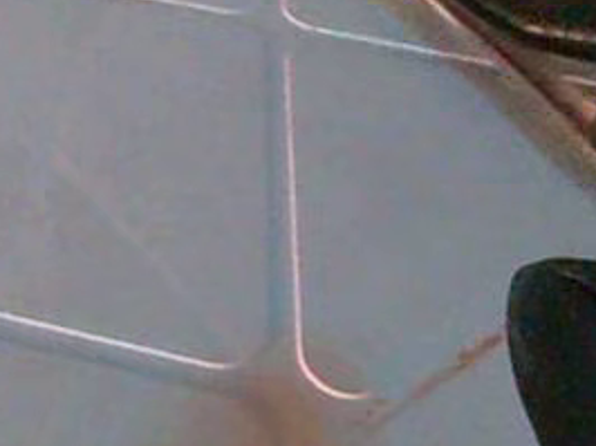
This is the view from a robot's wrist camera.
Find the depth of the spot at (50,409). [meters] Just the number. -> 0.139
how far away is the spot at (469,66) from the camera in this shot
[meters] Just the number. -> 0.222
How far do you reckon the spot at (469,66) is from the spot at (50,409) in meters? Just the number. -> 0.132
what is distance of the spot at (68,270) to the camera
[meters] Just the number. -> 0.160
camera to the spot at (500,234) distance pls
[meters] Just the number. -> 0.183
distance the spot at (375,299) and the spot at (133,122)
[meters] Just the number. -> 0.065
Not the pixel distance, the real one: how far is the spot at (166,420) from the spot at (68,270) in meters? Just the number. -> 0.036
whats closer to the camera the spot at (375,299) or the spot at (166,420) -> spot at (166,420)
